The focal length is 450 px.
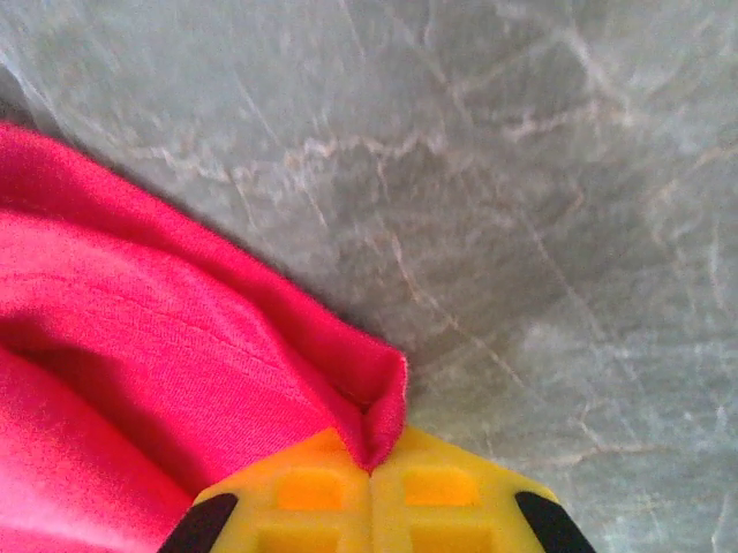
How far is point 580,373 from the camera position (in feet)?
0.250

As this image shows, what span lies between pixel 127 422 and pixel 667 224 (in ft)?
0.350

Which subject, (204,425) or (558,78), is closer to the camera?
(558,78)

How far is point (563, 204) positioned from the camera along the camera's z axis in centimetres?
6.3

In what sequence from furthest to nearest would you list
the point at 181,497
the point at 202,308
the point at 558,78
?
1. the point at 181,497
2. the point at 202,308
3. the point at 558,78

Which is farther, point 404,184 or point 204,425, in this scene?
point 204,425

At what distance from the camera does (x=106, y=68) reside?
0.216ft

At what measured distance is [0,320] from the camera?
8.4 centimetres

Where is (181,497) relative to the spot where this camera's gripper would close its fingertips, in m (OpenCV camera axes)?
(-0.043, 0.015, 0.007)

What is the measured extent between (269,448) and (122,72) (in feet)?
0.236

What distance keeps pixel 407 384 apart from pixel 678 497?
0.186 ft

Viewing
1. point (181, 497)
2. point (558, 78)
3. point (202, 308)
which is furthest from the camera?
point (181, 497)

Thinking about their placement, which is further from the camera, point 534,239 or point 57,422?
point 57,422

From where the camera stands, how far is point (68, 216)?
0.076 m

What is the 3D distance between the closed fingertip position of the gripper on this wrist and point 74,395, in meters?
0.064

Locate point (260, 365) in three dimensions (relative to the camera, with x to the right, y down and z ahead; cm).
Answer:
(-2.1, 1.7, 8.2)

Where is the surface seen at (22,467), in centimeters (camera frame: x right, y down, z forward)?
(-7.1, 3.9, 9.0)

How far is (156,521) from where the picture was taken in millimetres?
97

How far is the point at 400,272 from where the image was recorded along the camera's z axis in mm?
73

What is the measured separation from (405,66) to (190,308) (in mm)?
53

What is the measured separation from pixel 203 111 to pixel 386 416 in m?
0.057

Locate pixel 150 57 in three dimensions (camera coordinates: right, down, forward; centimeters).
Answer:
(-3.2, -3.1, 6.4)

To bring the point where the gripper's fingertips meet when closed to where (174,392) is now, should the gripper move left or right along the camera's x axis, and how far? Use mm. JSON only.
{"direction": "left", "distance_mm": 40}

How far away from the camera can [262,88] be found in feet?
0.207

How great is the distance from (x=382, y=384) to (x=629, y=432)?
0.149ft

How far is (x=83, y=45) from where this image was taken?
0.212ft
